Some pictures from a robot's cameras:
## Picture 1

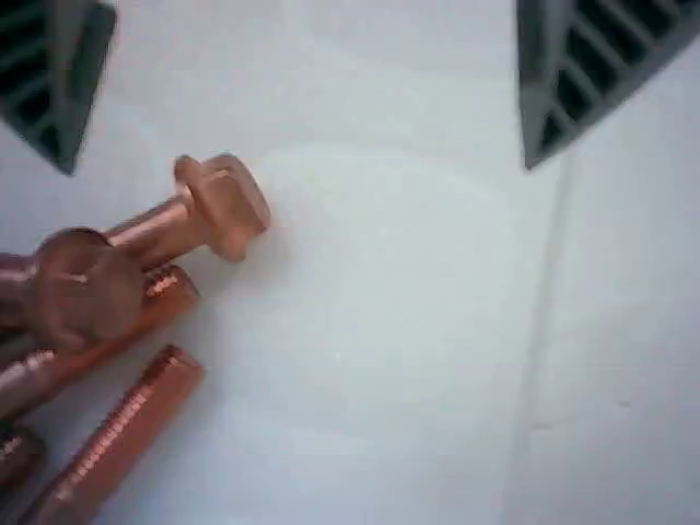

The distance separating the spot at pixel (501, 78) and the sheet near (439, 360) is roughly 12.3 cm.
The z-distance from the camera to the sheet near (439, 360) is 21.6 cm.
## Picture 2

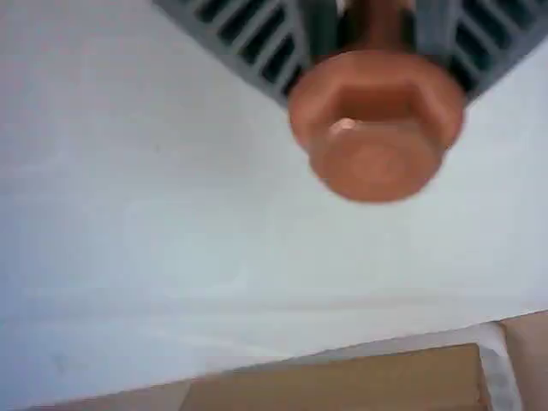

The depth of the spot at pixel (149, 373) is 30.4 cm.
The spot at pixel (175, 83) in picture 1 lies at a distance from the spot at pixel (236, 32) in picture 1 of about 3.4 cm.
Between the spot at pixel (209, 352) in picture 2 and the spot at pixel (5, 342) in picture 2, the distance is 16.3 cm.
